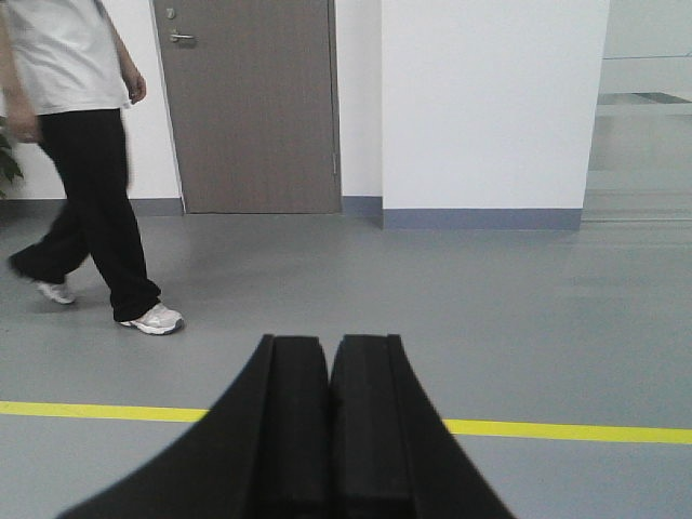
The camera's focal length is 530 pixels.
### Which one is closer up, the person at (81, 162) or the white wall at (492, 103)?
The person.

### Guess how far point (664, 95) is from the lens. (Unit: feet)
About 8.1 ft.

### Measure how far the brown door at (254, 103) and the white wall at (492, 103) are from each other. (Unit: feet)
About 3.9 ft.

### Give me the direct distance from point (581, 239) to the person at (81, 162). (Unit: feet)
About 6.9 ft.

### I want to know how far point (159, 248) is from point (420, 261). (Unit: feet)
About 4.2 ft.

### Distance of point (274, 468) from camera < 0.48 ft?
Yes.

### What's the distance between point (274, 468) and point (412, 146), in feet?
About 8.4 ft.

